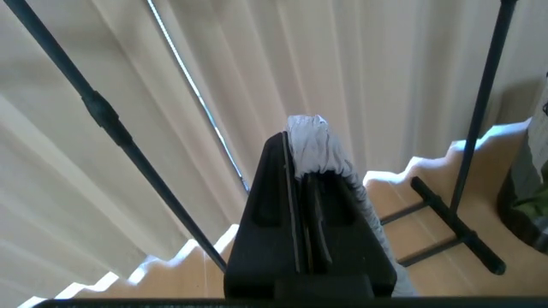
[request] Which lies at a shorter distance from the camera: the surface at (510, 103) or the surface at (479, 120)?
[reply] the surface at (479, 120)
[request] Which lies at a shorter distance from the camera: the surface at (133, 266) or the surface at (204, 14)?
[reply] the surface at (204, 14)
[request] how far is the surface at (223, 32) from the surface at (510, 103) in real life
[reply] 1114 mm
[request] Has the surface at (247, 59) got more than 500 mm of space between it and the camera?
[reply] yes
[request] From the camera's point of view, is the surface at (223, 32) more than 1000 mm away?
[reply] no
